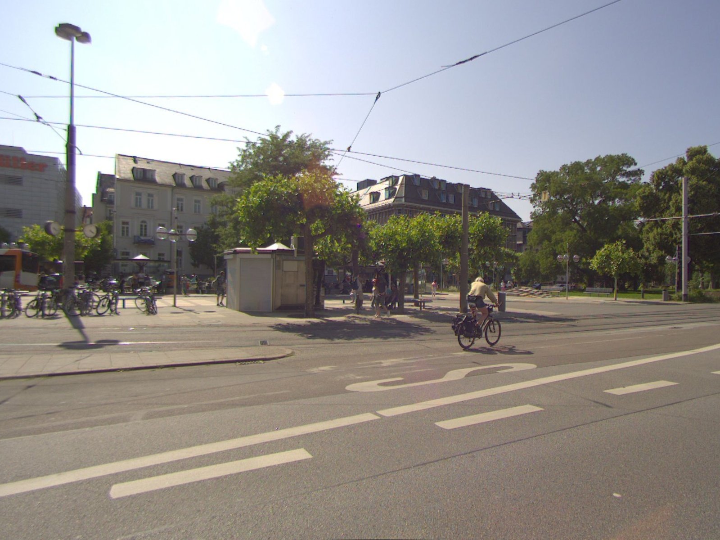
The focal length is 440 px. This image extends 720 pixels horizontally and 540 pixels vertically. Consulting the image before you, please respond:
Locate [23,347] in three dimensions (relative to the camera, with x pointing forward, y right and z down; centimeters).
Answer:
(1141, -828, 183)

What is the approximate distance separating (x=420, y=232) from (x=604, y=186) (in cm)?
5580

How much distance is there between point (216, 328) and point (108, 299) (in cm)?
704

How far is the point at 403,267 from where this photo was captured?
2077cm

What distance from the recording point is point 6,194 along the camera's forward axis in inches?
2143

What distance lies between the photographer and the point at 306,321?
16836 millimetres

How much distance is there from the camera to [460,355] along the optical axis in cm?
941

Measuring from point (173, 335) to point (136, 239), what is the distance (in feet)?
180

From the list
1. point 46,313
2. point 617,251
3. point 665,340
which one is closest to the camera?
point 665,340

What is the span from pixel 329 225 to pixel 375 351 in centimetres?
827

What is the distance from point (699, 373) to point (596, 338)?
16.9 feet

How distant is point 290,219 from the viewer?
1715cm

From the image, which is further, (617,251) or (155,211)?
(155,211)

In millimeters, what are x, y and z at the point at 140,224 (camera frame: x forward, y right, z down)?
(63098, -30209, -5975)

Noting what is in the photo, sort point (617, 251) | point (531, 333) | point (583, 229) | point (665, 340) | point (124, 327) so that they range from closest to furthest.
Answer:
point (665, 340), point (531, 333), point (124, 327), point (617, 251), point (583, 229)

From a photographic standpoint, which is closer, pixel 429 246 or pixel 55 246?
pixel 429 246

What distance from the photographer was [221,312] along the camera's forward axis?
19492mm

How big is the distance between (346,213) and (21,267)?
27948 mm

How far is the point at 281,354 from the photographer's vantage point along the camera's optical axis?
32.0 ft

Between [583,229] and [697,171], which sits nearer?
[697,171]

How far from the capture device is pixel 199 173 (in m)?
71.5

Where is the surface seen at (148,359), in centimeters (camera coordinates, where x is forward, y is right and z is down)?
(941, -435, 178)

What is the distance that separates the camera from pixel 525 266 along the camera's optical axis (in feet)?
223
